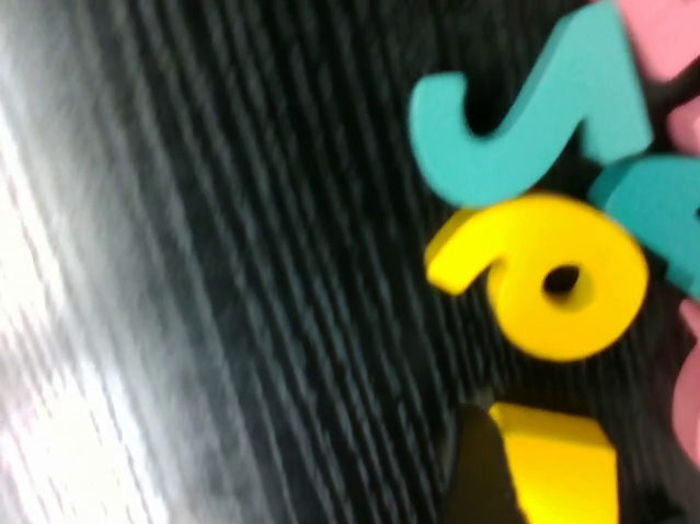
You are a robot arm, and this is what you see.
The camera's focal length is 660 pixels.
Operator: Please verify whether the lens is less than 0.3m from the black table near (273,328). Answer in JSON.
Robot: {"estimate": true}
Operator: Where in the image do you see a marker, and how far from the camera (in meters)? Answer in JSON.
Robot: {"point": null, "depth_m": null}
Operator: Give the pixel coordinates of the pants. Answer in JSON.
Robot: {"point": null}
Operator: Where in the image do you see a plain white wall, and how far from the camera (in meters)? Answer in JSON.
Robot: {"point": null, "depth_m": null}
